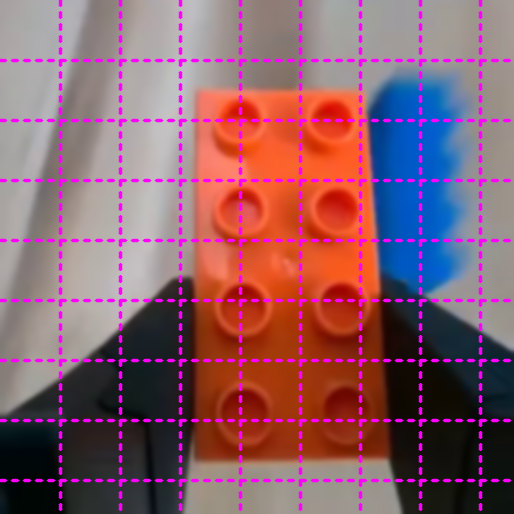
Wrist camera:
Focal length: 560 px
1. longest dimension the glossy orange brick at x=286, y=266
6.0 cm
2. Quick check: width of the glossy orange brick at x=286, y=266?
3.0 cm
